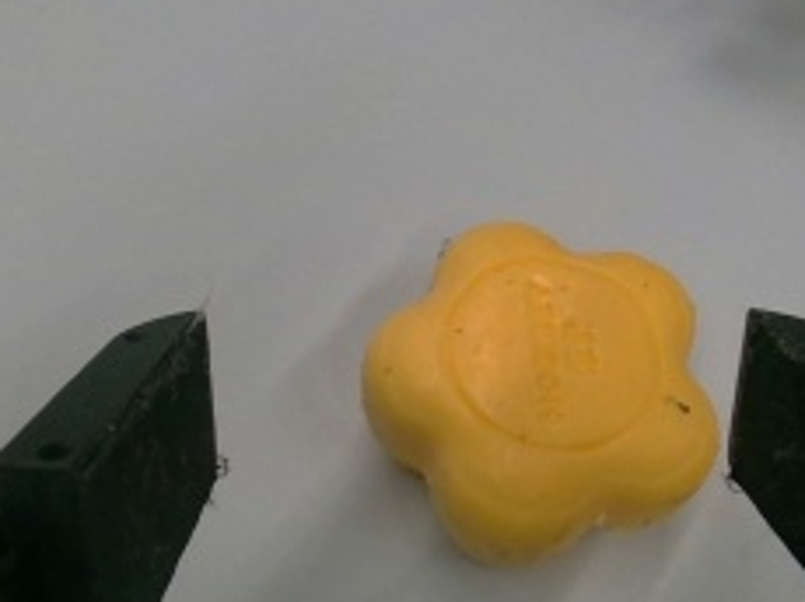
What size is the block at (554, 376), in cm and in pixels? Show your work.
Real size ≈ 6.1 cm
Endpoints: (374, 437), (689, 332)
Apparent size = √((689 - 374)² + (437 - 332)²) = 332 px
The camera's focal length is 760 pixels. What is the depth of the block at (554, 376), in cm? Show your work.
Depth = focal length · real size / apparent size = 760 · 6.1 / 332 = 14.0 cm
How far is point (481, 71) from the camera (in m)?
0.218
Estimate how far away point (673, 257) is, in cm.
18.8
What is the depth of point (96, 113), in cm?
20.7
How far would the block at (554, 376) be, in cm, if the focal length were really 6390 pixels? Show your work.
Depth = focal length · real size / apparent size = 6390 · 6.1 / 332 = 117.4 cm
